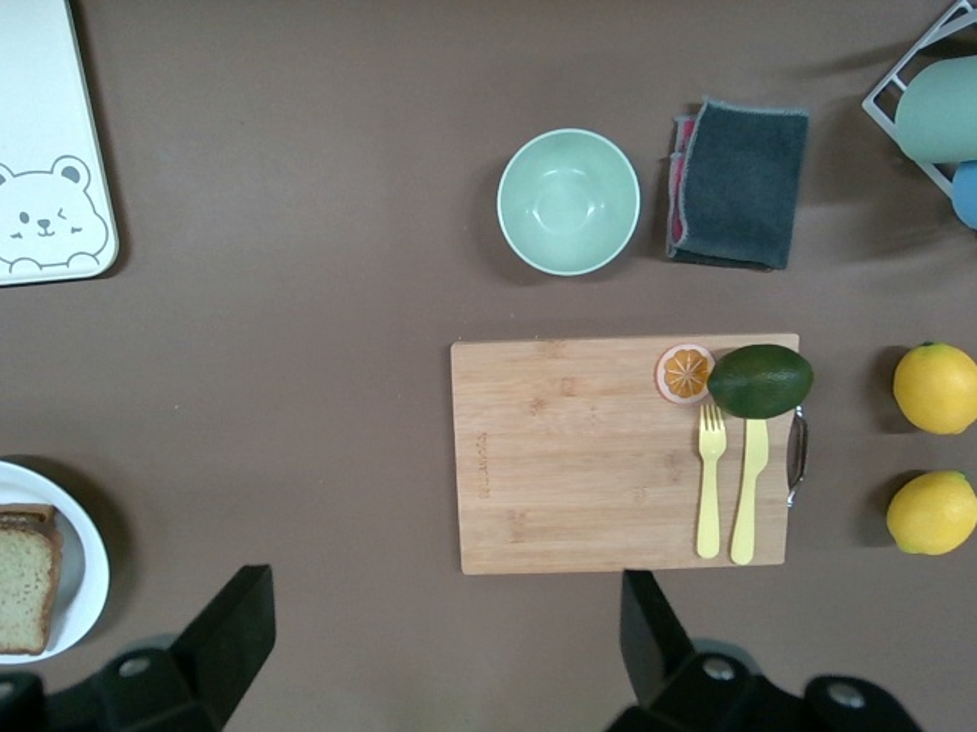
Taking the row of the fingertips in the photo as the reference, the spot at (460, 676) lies below it.
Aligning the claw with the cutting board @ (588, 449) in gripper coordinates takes 10.8 cm right and 6.7 cm down.
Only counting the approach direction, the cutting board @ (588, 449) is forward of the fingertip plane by 40.8 cm.
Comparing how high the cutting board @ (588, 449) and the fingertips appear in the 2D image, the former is higher.
